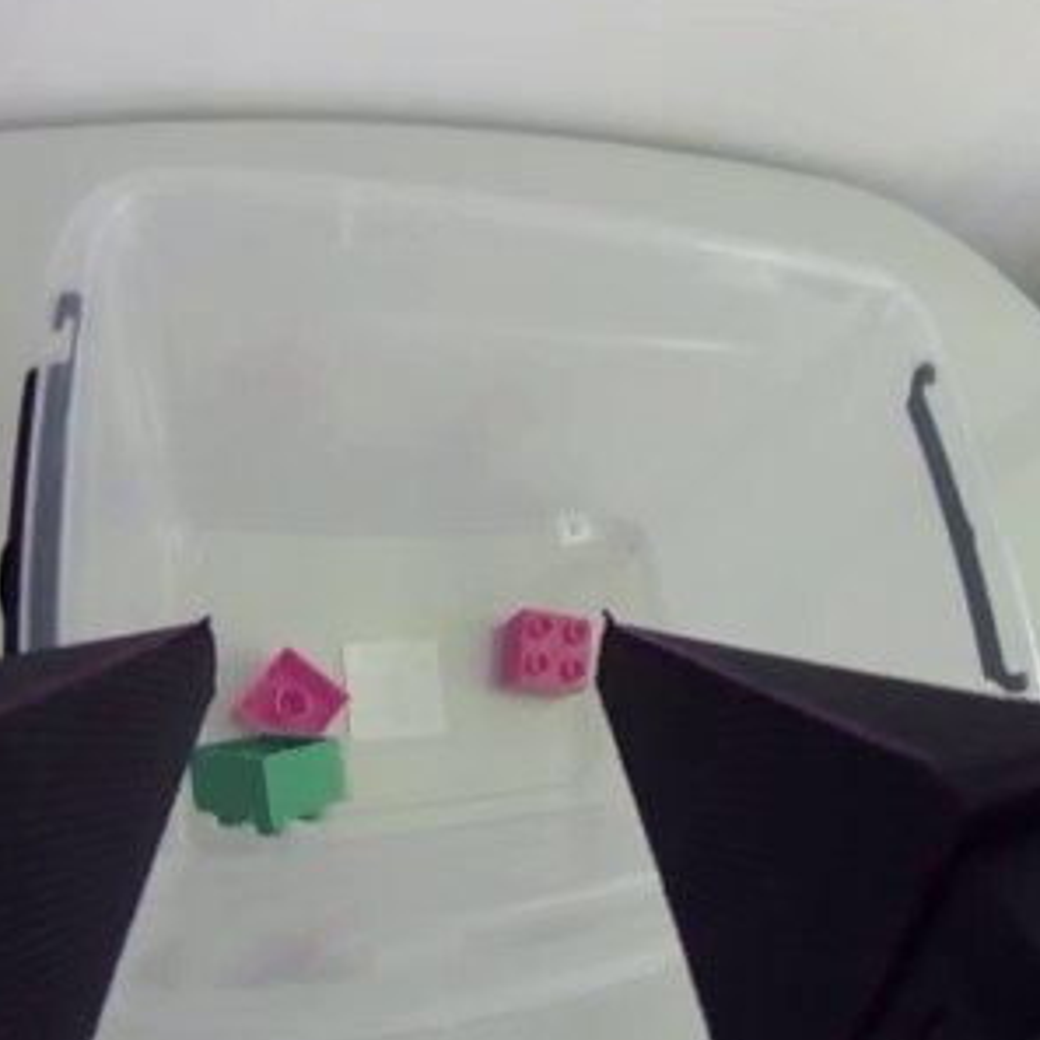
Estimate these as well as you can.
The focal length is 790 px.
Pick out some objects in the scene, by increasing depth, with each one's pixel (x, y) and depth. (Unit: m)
- green toy brick: [264, 782], 0.221 m
- pink toy brick: [288, 695], 0.284 m
- pink toy brick: [541, 649], 0.321 m

